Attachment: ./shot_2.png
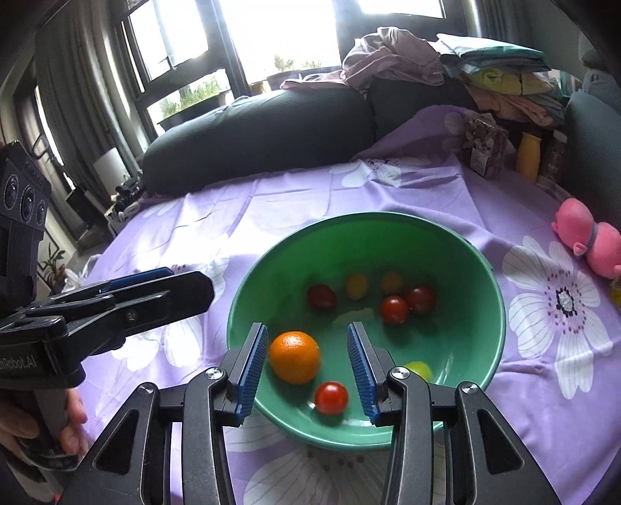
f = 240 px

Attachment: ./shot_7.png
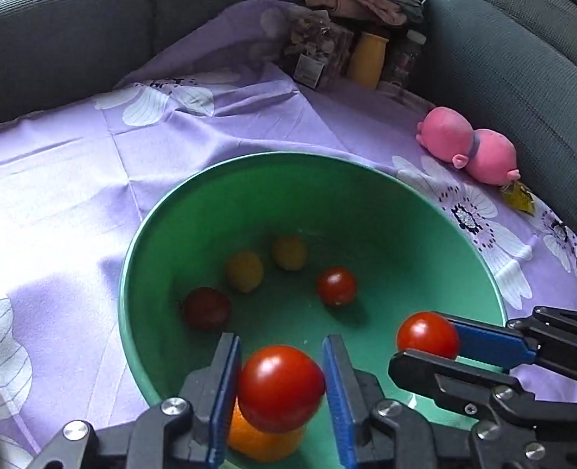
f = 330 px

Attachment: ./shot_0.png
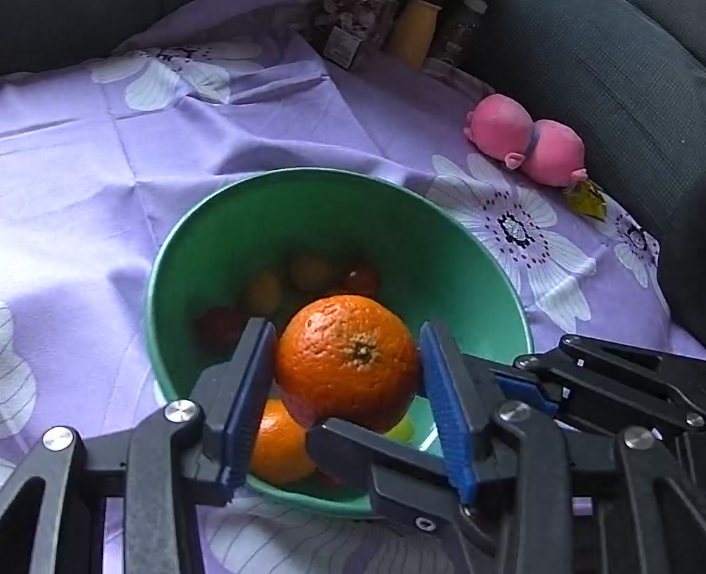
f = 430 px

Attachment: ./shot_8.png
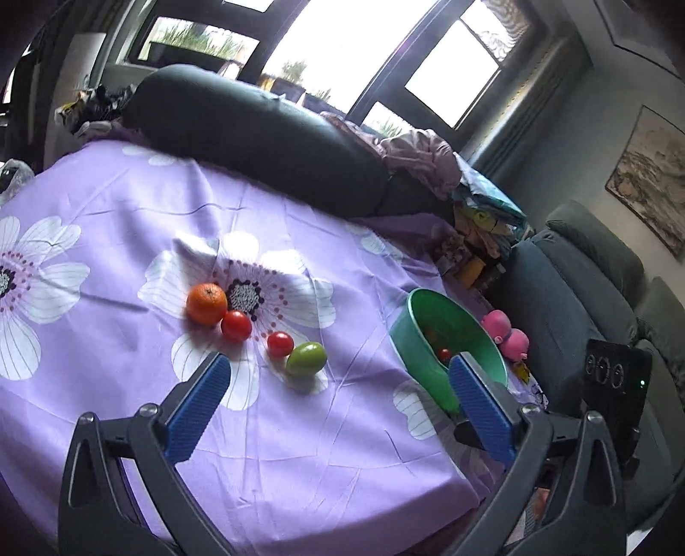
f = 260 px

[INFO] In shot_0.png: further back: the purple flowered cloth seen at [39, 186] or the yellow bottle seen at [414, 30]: the yellow bottle
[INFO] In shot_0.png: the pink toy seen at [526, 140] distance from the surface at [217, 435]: 536 millimeters
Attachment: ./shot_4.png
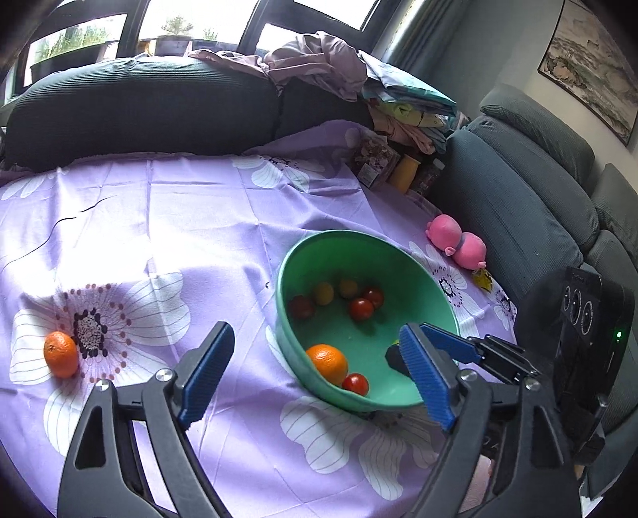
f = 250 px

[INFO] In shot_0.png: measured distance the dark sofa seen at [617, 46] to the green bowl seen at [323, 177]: 626 millimeters
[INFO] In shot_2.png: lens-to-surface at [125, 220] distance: 644 millimeters
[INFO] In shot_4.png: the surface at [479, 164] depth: 641 millimeters
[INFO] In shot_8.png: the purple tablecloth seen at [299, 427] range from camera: 204 millimeters
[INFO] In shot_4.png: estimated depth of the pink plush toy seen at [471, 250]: 509 millimeters
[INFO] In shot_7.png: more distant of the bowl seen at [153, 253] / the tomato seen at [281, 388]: the bowl
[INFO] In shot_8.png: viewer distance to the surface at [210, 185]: 426 millimeters
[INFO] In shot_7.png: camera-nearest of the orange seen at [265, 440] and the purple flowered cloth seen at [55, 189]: the orange
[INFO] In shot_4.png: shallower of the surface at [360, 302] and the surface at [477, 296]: the surface at [360, 302]
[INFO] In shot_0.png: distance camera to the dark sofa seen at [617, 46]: 529 millimeters
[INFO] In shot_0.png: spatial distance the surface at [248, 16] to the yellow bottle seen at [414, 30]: 282 millimeters
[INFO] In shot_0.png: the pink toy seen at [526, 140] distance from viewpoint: 497 millimeters
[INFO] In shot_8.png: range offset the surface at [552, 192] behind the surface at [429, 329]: 607 millimeters
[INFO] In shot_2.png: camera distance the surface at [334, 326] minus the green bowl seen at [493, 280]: 94 millimeters
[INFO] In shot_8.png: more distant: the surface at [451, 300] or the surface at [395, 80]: the surface at [395, 80]
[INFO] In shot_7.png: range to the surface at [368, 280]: 243 millimeters
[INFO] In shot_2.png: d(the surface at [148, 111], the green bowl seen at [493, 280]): 1717 millimeters
